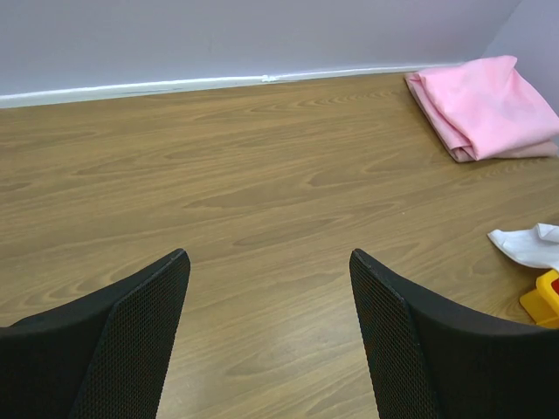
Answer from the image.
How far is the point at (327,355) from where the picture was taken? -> 399 millimeters
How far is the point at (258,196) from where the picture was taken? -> 500 millimeters
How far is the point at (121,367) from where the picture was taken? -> 89 millimeters
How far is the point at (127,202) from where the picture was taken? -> 456 millimeters
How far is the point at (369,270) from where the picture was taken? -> 119 millimeters
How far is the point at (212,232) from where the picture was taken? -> 456 millimeters
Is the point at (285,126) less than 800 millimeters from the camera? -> Yes
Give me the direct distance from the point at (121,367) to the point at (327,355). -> 348 millimeters
